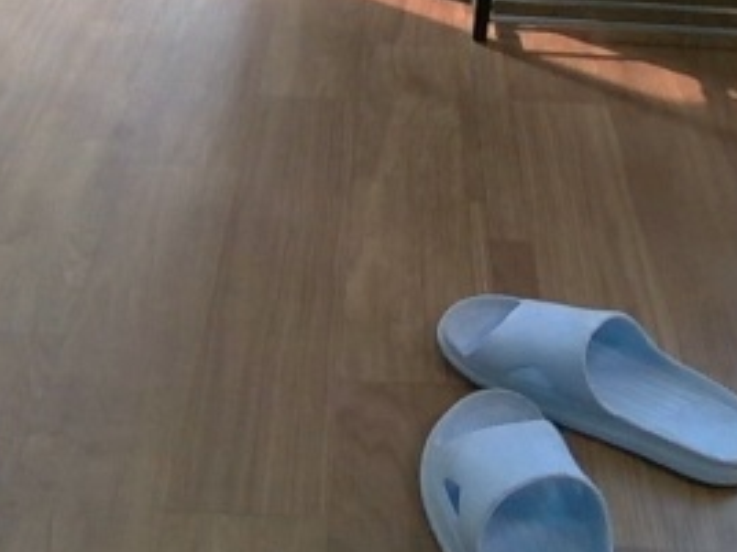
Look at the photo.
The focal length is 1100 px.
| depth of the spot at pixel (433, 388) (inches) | 32.2 |
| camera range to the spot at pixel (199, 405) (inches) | 31.3 |
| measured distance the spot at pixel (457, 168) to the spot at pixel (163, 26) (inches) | 17.5 |
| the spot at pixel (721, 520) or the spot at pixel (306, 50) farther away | spot at pixel (306, 50) |
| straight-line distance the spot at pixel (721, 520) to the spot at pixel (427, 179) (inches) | 16.5 |
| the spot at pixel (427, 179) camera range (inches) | 40.5 |
